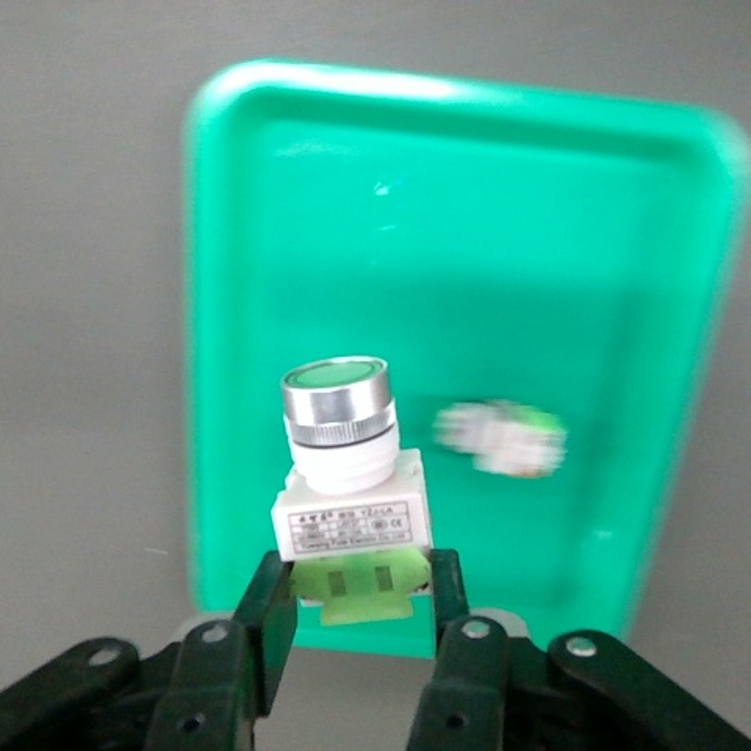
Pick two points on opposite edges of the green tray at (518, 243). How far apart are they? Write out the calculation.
Physical span ≈ 27.0 cm
Opposite edges: (189, 328), (699, 385)
Apparent span = √((699 - 189)² + (385 - 328)²) = 513 px
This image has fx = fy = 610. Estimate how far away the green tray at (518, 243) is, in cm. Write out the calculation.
Distance = focal length × physical span / apparent span = 610 × 27.0 / 513 = 32.1 cm
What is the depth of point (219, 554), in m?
0.370
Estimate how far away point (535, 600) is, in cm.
40.3
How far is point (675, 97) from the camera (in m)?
0.300
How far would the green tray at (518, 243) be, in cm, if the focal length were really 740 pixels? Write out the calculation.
Distance = focal length × physical span / apparent span = 740 × 27.0 / 513 = 38.9 cm
